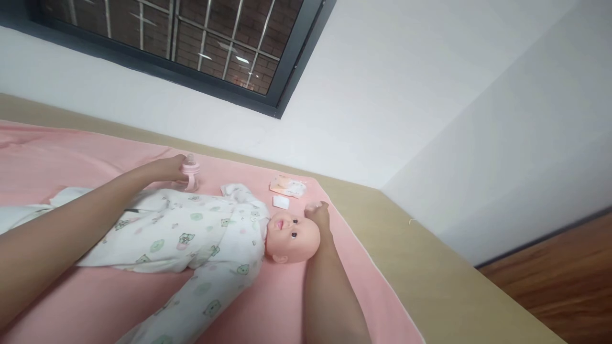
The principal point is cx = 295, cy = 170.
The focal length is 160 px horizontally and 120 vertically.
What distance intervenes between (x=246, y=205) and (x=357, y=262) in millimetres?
332

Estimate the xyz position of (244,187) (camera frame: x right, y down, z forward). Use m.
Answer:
(-0.153, 0.069, 0.474)

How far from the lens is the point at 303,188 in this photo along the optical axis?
564 mm

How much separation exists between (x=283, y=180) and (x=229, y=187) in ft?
0.625

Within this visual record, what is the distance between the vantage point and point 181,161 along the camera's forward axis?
0.349 meters

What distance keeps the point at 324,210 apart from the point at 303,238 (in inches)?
8.15

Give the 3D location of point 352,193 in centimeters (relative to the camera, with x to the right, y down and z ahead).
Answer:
(28.0, 15.0, 77.0)

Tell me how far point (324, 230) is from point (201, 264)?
26.2 centimetres

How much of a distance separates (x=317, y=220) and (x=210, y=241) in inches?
10.51

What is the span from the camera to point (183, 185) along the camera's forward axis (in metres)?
0.394

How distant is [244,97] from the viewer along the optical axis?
0.673 meters

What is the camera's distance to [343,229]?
1.615ft

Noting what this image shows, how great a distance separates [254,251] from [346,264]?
259 millimetres

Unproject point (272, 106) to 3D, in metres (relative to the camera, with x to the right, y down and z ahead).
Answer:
(-0.103, -0.387, 0.707)

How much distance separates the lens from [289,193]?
0.553m

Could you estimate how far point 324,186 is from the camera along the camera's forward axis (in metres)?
0.763

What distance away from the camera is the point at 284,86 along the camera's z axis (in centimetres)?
69.0

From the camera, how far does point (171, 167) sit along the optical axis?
12.17 inches
